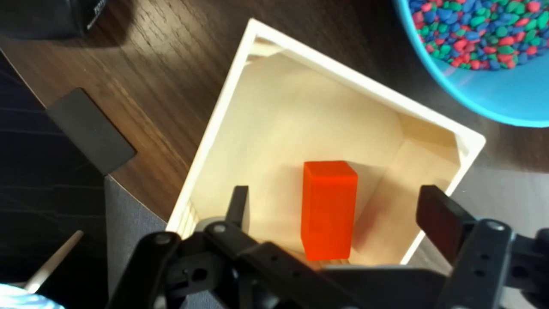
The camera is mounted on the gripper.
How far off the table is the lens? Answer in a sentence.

The camera is at 20.0cm.

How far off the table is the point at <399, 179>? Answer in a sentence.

It's 2.1cm up.

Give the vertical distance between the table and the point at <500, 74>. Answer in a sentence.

Its height is 1.9cm.

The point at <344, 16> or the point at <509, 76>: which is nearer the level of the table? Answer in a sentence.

It's the point at <344, 16>.

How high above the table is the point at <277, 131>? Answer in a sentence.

It's 0.0cm up.

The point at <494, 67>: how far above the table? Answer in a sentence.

It's 1.7cm up.

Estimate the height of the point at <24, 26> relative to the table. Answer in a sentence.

Its height is 3.8cm.

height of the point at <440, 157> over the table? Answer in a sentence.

Its height is 4.6cm.

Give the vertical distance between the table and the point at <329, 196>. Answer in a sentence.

Its height is 3.2cm.

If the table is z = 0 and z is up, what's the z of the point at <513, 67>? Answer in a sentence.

Its height is 1.8cm.

